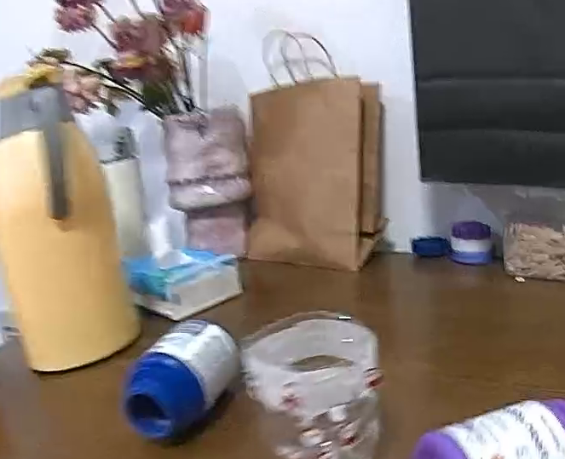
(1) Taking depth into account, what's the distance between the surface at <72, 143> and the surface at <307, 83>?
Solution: 0.341 meters
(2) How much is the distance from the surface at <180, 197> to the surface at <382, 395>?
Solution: 0.495 meters
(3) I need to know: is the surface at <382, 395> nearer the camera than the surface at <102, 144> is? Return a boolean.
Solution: True
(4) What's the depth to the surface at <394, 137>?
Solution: 0.735 meters
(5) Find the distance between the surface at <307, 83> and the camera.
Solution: 0.714 meters
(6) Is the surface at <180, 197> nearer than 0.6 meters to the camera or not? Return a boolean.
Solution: False
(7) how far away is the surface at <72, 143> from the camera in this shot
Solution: 0.494 meters
